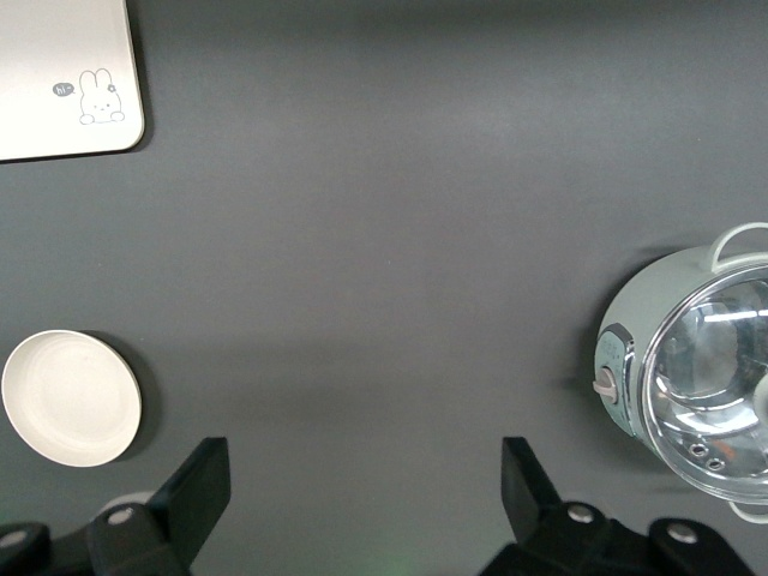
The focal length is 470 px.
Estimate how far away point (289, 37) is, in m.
0.54
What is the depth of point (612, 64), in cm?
51.4
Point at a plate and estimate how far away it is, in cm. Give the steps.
Position in the image: (70, 390)
Opposite edges: (19, 345), (124, 450)
Size in pixels = sqrt((124 - 19)^2 + (450 - 345)^2) = 148 px
Real size: about 20.6 cm
Depth = focal length * real size / size in pixels = 470 * 20.6 / 148 = 65.4 cm
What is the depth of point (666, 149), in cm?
52.6
